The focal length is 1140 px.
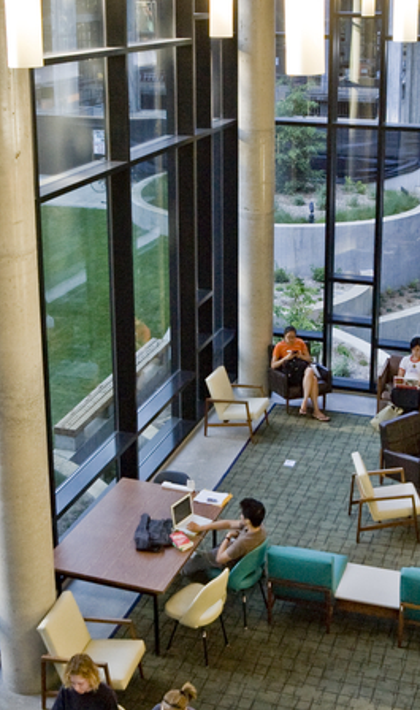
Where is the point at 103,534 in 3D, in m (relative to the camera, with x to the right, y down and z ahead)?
(-0.80, 1.36, 8.52)

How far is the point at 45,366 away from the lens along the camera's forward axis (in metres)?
8.19

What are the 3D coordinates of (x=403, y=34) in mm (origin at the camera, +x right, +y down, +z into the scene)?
(1510, -2499, 9116)

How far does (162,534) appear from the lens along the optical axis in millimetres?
8326

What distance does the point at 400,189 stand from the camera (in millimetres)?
12804

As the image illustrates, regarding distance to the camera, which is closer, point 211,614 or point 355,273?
point 211,614

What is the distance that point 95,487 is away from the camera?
9671 millimetres

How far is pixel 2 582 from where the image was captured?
7502 millimetres

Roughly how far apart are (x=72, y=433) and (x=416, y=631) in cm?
313

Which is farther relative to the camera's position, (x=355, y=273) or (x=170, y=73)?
(x=355, y=273)

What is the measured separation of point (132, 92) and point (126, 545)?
4.02 metres

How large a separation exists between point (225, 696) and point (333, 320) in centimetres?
650

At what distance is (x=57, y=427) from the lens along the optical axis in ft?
29.2

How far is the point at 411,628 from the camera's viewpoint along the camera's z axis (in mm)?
8611

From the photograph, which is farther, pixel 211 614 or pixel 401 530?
pixel 401 530

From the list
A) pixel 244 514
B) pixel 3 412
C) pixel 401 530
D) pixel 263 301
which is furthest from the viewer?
pixel 263 301

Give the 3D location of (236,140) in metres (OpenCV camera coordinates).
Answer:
(0.30, -2.36, 12.75)

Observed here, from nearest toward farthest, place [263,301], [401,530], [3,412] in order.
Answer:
[3,412]
[401,530]
[263,301]

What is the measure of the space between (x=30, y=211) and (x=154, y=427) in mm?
4768

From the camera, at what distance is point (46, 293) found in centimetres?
855

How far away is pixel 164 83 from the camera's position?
10702 millimetres

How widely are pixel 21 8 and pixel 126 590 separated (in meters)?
4.29

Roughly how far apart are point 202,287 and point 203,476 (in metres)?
2.35
